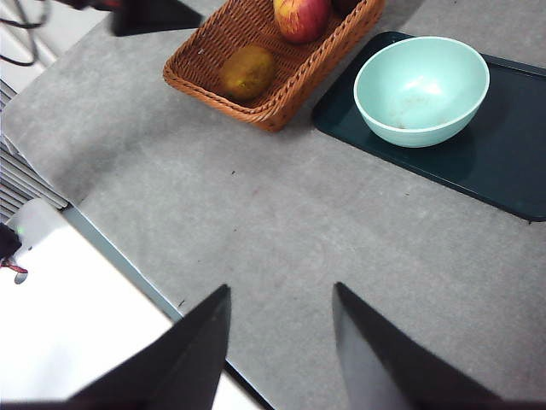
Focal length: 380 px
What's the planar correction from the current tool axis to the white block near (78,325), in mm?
left 215 mm, down 197 mm
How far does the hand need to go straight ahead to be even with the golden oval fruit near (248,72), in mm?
376 mm
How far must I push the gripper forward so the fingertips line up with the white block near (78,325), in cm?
23.4 cm
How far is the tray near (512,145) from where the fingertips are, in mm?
337 mm
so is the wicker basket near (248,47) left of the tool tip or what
yes
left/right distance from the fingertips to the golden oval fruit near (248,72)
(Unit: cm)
left 3.7 cm
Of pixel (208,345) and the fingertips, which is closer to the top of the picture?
the fingertips
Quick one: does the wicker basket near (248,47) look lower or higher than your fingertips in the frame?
higher
